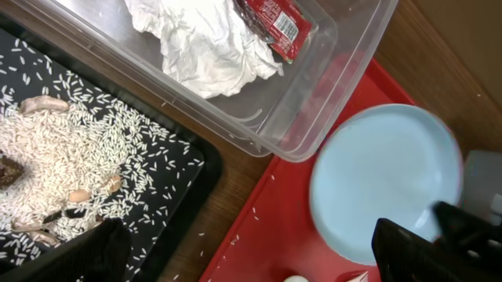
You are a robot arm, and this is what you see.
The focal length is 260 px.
- can u tell if the red sauce packet at column 274, row 19 is left or right of gripper
- Right!
- How far forward is the crumpled napkin at column 203, row 47, measured from the fingertips along where the gripper points?
- The crumpled napkin at column 203, row 47: 7.3 in.
- which direction should the robot hand go, and how much, to face the crumpled napkin at column 203, row 47 straight on
- The move is 1.8 in to the left and 1.8 in up.
